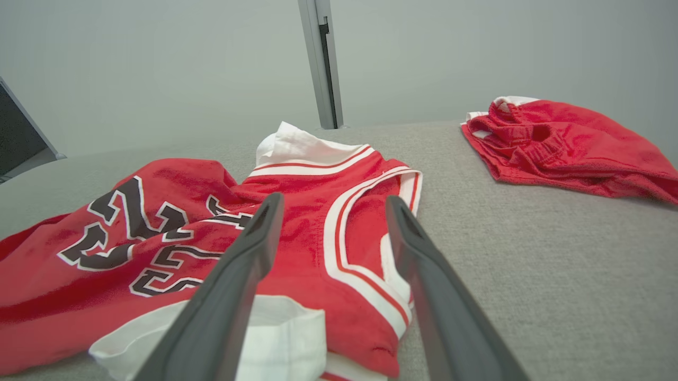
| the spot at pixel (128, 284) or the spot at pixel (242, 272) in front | spot at pixel (242, 272) |
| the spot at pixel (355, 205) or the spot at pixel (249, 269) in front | spot at pixel (249, 269) |
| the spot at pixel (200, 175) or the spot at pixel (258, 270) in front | spot at pixel (258, 270) |
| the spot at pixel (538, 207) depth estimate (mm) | 210 |
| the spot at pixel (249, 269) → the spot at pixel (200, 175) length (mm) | 167 |
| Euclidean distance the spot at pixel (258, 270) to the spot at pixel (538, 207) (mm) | 231 |
